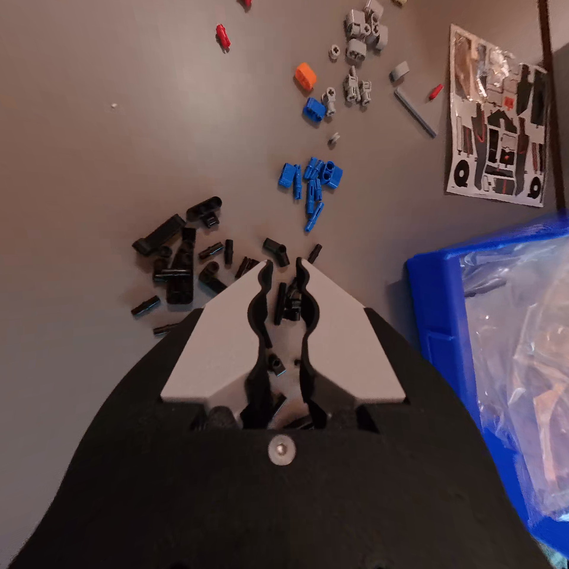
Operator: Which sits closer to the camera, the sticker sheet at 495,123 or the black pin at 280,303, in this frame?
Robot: The black pin.
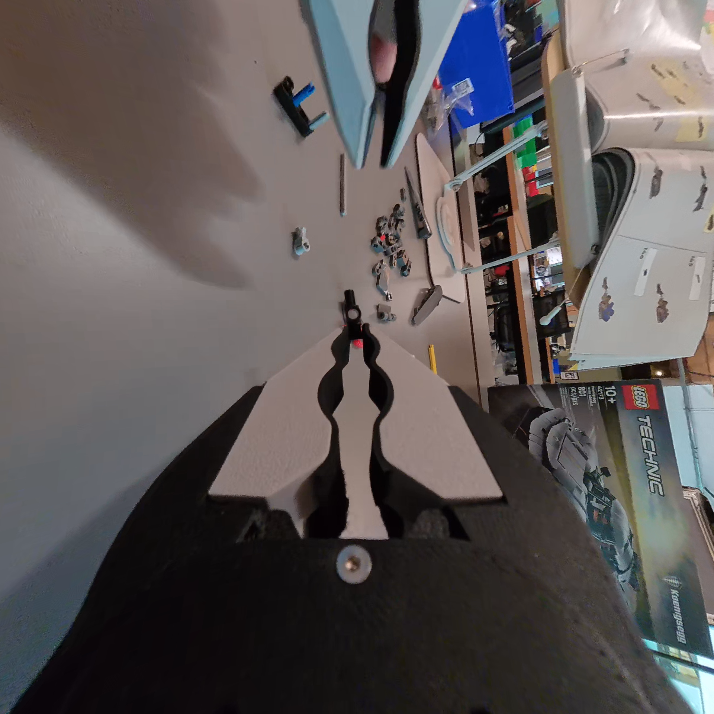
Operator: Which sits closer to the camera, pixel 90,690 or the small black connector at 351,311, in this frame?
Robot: Pixel 90,690.
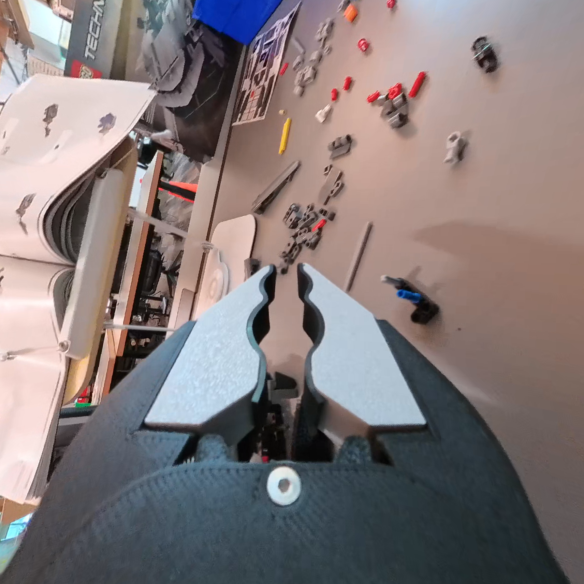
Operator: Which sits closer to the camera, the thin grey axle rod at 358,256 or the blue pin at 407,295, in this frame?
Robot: The blue pin.
